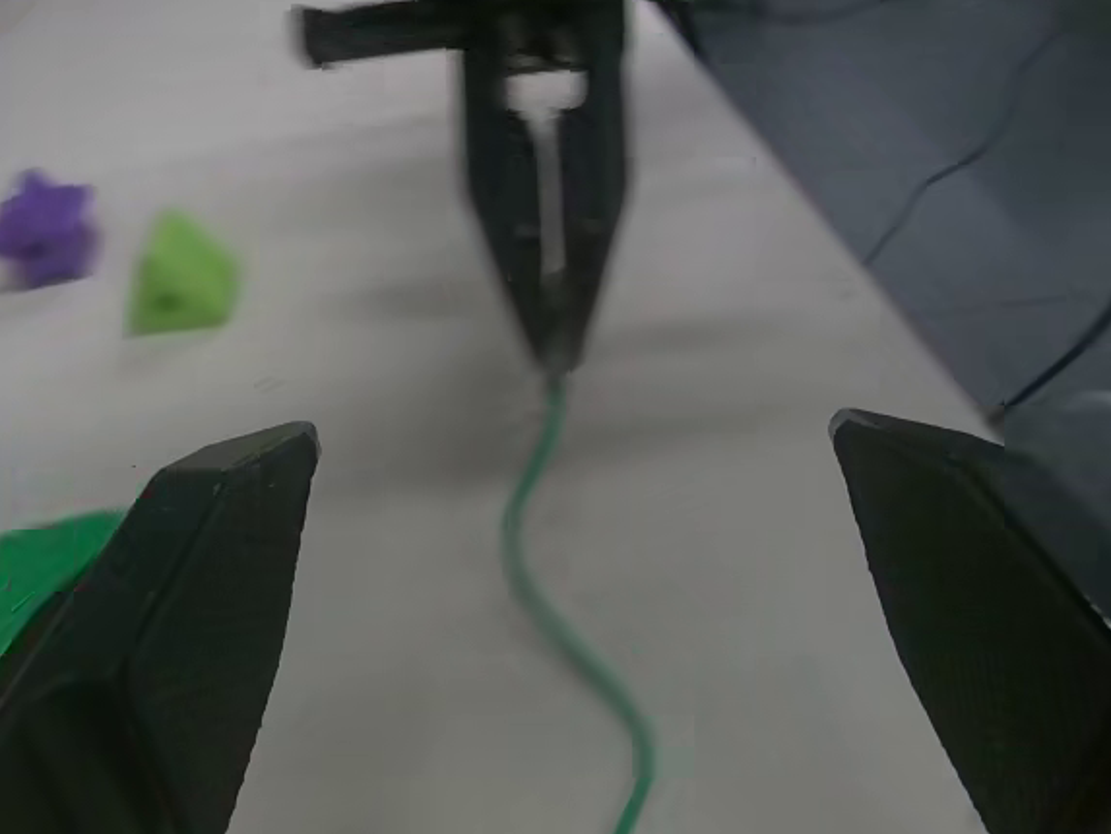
Determine whether the lime green cube is wider than 2.6 inches.

No.

What distance is the lime green cube from the camera at? [inches] Round it.

9

